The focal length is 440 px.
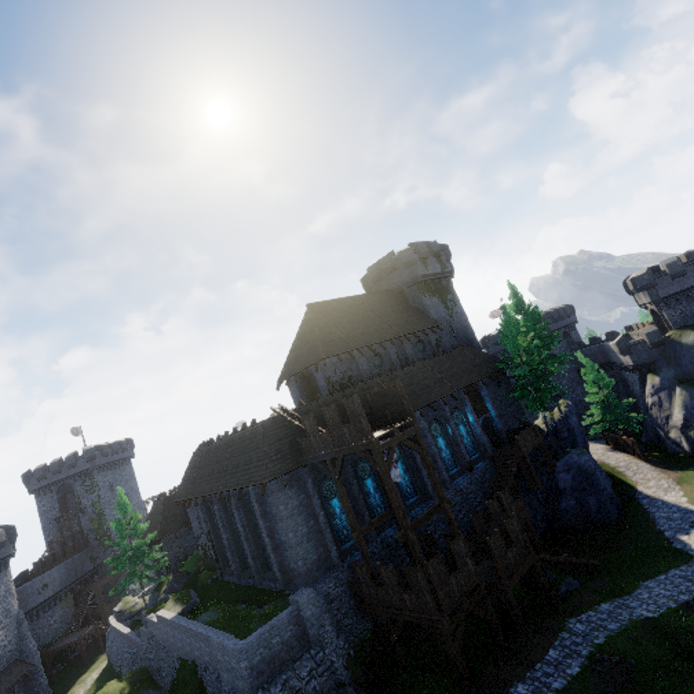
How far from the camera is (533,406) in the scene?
40.2m

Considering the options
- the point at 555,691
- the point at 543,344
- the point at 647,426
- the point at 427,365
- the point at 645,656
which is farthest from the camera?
the point at 647,426

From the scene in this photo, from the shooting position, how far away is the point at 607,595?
26.3 metres

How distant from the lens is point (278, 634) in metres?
22.1

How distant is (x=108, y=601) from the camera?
61.9 metres

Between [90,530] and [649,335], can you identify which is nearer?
[649,335]

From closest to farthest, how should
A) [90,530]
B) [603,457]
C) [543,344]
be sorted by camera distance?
[543,344] → [603,457] → [90,530]

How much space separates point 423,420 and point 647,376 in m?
30.7

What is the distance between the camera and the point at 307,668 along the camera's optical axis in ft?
71.4

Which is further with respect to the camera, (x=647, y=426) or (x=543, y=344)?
(x=647, y=426)

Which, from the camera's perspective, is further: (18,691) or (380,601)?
(18,691)

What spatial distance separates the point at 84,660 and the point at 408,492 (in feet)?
140

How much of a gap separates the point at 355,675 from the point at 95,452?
5624 cm

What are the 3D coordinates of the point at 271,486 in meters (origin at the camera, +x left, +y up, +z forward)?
(4.25, -7.77, 25.27)

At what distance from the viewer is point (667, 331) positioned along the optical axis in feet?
168

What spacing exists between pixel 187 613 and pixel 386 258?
112 ft

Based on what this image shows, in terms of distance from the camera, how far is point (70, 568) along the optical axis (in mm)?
57158

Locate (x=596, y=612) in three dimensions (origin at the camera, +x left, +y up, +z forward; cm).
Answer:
(-1297, -1371, 2462)

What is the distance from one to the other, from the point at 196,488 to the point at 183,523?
520 inches

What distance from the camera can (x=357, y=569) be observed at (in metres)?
24.2

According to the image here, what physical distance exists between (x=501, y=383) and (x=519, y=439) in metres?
8.15

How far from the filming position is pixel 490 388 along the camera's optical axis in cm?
4072

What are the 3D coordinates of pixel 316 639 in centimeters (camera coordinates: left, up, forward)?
(157, -1429, 2281)
